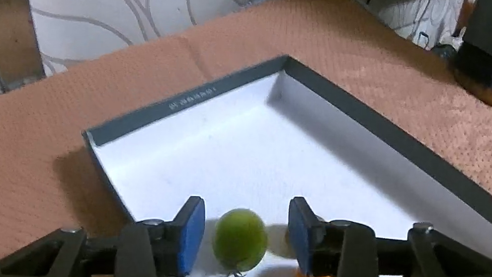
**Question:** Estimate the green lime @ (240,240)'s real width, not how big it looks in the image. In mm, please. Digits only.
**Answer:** 30

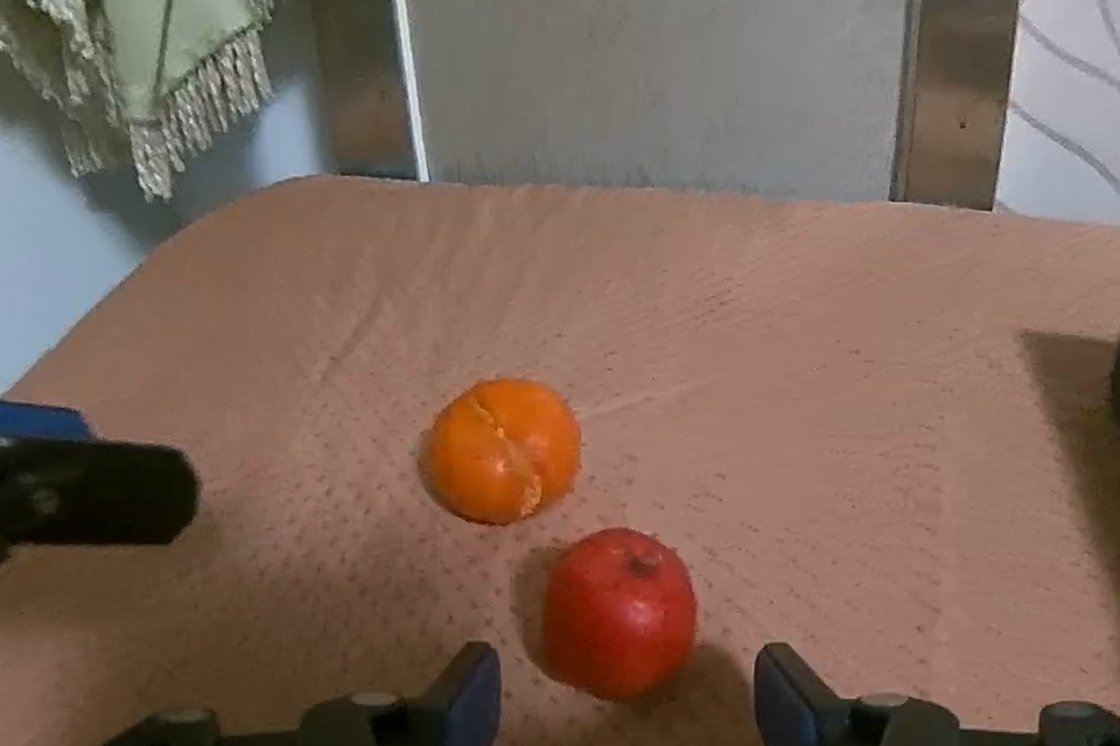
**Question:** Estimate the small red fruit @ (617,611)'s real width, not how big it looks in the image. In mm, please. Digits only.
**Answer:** 33

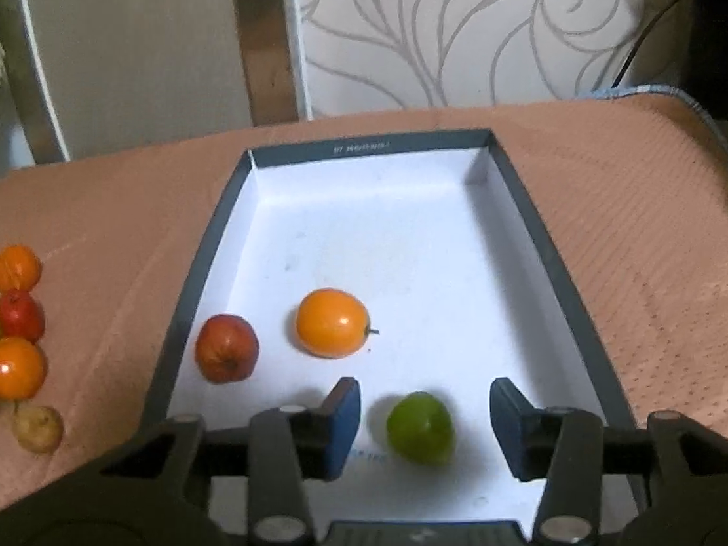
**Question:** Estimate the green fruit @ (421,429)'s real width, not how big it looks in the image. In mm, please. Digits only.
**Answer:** 27

